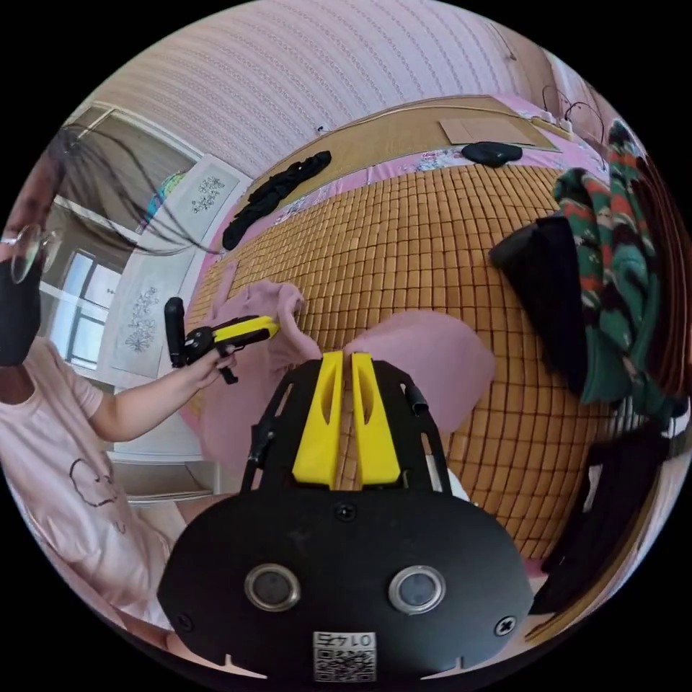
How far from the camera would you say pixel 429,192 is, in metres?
0.378

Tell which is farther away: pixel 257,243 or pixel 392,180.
pixel 257,243

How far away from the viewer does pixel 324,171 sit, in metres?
0.678

